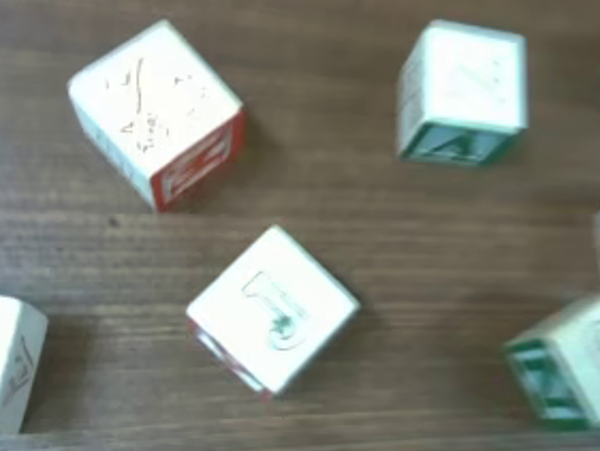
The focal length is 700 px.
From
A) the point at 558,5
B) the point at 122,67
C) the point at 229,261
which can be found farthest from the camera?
the point at 558,5

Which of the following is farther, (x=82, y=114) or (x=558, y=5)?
(x=558, y=5)

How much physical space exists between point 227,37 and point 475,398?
13.4 cm

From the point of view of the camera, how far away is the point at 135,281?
7.88 inches

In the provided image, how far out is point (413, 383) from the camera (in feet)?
0.657

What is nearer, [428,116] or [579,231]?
[428,116]

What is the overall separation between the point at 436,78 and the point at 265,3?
0.067 meters

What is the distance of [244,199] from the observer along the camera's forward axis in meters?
0.210

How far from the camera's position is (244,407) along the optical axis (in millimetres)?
193

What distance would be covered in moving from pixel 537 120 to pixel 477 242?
5.1 cm

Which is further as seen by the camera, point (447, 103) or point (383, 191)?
point (383, 191)

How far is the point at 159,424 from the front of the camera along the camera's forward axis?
0.623ft

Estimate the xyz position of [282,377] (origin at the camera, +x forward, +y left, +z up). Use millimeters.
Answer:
(168, 4, -36)

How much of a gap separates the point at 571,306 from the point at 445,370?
0.138ft

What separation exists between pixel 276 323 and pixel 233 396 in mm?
35

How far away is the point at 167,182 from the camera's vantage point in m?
0.191

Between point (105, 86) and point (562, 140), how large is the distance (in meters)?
0.145

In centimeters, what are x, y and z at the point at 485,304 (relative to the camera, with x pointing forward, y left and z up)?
(21.0, -5.8, -2.5)

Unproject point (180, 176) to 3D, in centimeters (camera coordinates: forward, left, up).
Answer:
(19.3, 3.1, 1.3)

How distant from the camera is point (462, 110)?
7.63 inches

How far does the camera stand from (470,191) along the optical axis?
8.67 inches

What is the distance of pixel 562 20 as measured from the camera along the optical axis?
0.244 metres

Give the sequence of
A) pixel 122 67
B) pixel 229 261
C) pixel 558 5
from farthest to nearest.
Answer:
pixel 558 5, pixel 229 261, pixel 122 67
